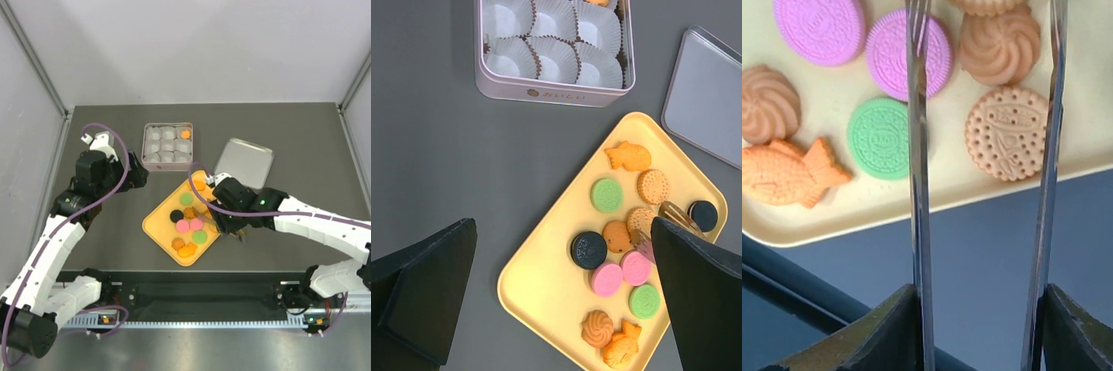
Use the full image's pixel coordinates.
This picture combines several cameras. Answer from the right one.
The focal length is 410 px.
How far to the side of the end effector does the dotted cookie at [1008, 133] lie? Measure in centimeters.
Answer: Right 1.4 centimetres
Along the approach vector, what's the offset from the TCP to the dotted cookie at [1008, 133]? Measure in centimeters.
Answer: Around 9.8 centimetres
